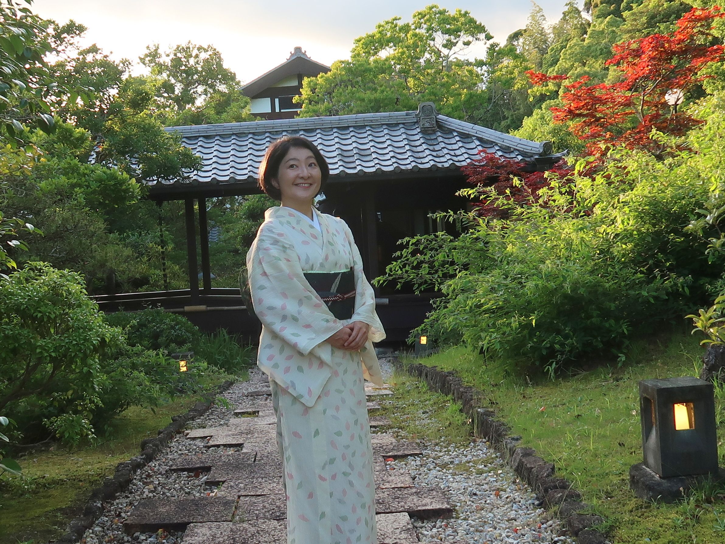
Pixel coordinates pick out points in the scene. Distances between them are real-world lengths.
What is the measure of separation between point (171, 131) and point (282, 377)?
8.06 metres

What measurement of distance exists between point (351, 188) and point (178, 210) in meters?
7.03

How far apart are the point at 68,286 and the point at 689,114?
835 cm

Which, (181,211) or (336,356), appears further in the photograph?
(181,211)

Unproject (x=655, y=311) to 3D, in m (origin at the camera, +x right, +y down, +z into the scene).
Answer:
(2.51, 0.34, 5.62)

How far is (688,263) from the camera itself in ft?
18.6

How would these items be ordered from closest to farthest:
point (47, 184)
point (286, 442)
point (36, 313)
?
point (286, 442) < point (36, 313) < point (47, 184)

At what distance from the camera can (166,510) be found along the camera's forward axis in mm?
3760

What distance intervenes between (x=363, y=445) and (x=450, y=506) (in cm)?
119

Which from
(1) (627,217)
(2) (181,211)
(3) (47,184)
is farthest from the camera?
(2) (181,211)

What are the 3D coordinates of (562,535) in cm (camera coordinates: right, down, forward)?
(94, 124, 308)

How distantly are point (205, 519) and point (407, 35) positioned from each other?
74.4ft

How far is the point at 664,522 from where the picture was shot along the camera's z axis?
282 centimetres

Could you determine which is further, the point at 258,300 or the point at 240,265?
the point at 240,265

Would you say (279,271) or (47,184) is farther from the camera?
(47,184)

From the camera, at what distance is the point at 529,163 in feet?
32.3

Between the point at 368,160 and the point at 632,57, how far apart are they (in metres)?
3.92

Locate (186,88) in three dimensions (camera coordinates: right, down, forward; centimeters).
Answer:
(-662, -691, 2470)

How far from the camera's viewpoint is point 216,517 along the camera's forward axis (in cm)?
365

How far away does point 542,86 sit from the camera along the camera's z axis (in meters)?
15.4

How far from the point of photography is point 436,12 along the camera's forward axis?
24.5 metres

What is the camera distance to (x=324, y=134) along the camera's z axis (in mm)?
11469

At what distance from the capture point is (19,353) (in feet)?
12.1
